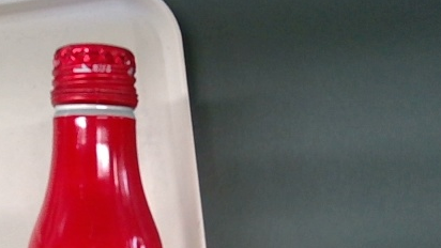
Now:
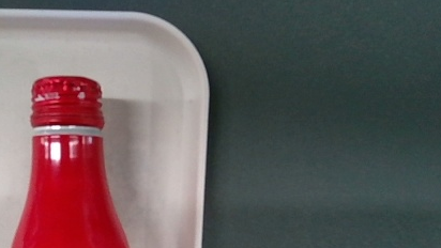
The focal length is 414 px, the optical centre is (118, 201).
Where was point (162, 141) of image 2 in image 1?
[150, 85]
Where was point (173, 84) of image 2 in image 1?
[152, 36]
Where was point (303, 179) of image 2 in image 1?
[271, 96]
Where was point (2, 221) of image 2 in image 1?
[32, 172]
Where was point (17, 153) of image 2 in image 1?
[34, 114]
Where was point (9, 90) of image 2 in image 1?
[19, 64]
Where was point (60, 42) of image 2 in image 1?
[54, 16]
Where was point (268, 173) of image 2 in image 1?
[241, 96]
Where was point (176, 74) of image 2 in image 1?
[152, 27]
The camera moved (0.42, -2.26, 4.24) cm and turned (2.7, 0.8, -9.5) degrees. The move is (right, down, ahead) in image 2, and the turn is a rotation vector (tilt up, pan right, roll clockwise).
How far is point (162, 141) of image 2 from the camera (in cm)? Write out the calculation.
In image 1: (150, 85)
Lens distortion: small
Corrected for the turn = (150, 85) rotated by (-2.7, -0.8, 9.5) degrees = (161, 112)
Parallax in y = 112 - 141 = -29 px
Pixels from centre = 112 - 201 = -89 px
Depth = (focal length · move down - pixels from centre · move ahead) / parallax = (414 · (-2.26) - (-89) · 4.24) / (-29) = (-935.64 - (-377.36)) / (-29) = -558.28 / (-29) = 19.3 cm
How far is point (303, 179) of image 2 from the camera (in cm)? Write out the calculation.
In image 1: (271, 96)
Lens distortion: small
Corrected for the turn = (271, 96) rotated by (-2.7, -0.8, 9.5) degrees = (276, 143)
Parallax in y = 143 - 179 = -36 px
Pixels from centre = 143 - 201 = -58 px
Depth = (focal length · move down - pixels from centre · move ahead) / parallax = (414 · (-2.26) - (-58) · 4.24) / (-36) = (-935.64 - (-245.92)) / (-36) = -689.72 / (-36) = 19.2 cm
